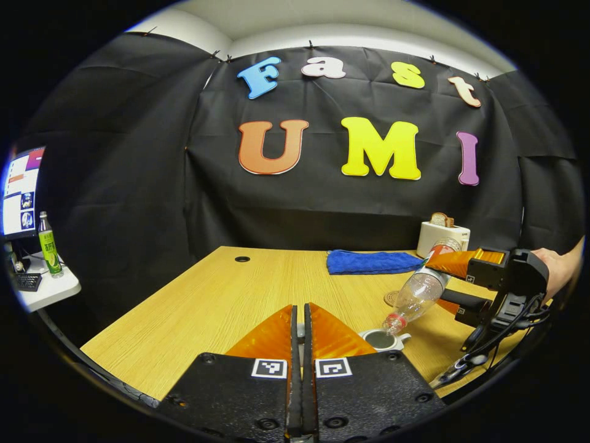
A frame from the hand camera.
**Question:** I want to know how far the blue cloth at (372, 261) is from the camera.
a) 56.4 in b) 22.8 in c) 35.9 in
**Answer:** b) 22.8 in

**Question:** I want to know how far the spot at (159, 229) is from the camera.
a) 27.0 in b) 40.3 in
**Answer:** a) 27.0 in

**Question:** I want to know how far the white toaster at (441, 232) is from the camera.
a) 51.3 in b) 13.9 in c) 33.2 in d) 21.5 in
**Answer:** d) 21.5 in

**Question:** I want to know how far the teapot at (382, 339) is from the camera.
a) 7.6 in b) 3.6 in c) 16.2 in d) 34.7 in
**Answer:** a) 7.6 in

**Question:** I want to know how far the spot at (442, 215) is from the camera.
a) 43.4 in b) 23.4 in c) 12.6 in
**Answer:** b) 23.4 in

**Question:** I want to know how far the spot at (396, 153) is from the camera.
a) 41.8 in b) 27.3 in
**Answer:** b) 27.3 in

